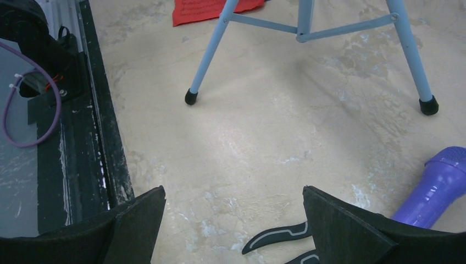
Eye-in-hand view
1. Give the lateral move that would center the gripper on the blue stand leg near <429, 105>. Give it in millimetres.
right: 269
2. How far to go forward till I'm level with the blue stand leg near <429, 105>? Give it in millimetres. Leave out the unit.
179
